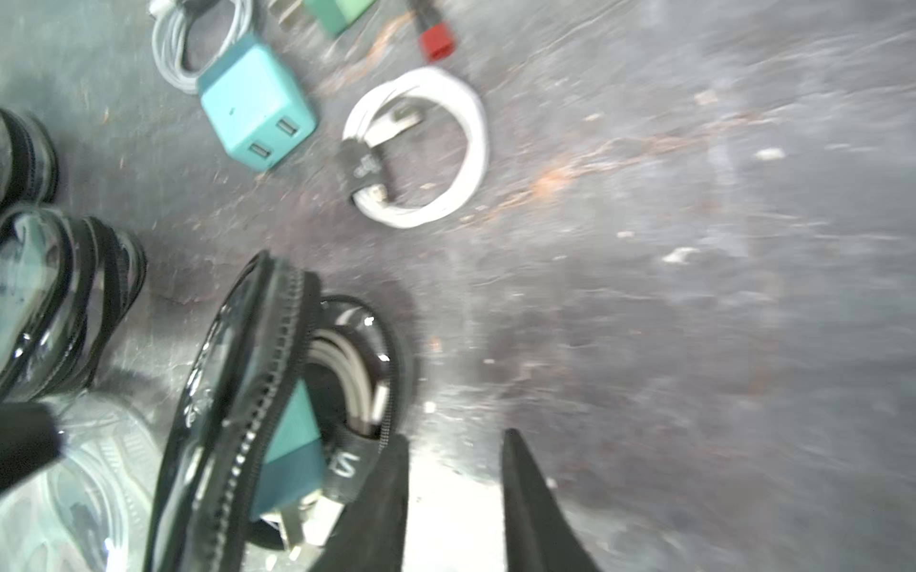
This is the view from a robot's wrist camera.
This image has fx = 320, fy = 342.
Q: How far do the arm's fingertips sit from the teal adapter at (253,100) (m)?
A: 0.168 m
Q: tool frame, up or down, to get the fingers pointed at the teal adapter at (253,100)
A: up
